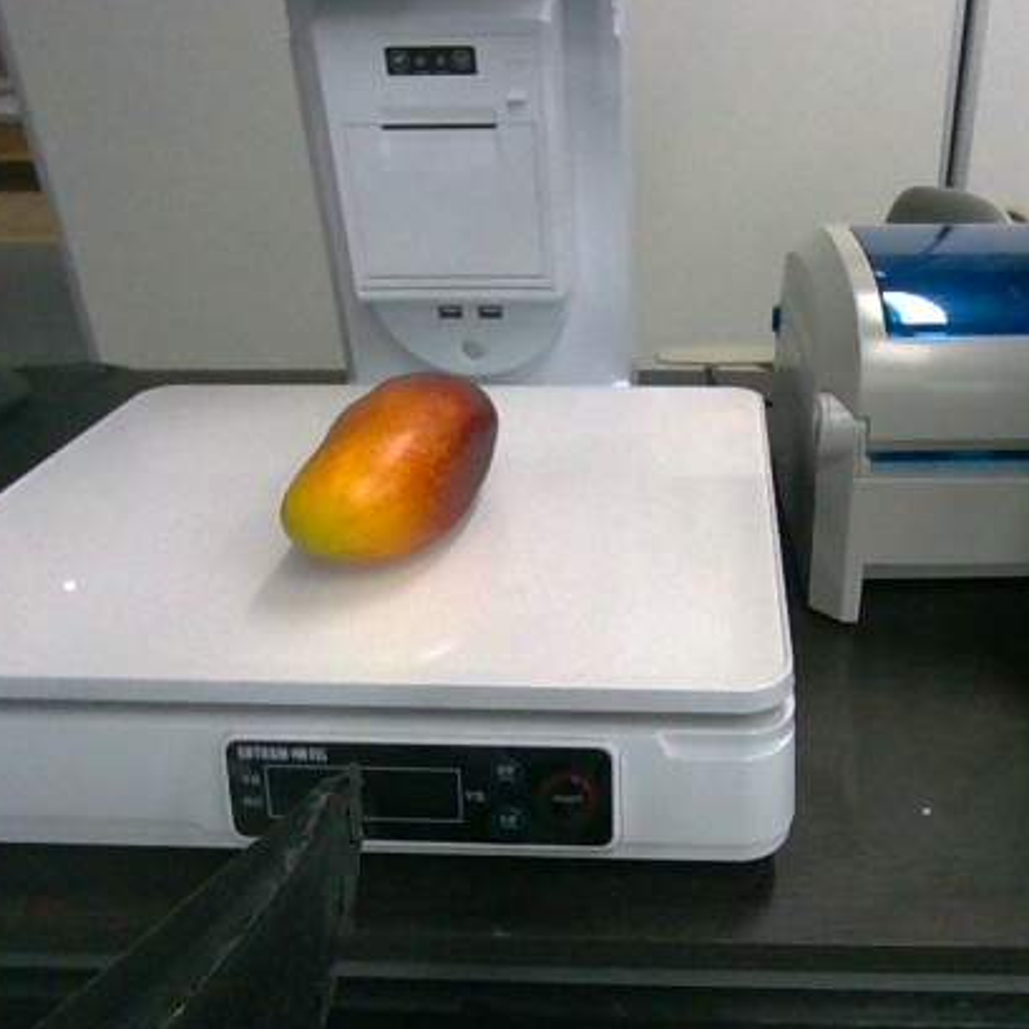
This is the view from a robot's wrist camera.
The mango sits 15 in from the camera.
The scale sits 16 in from the camera.
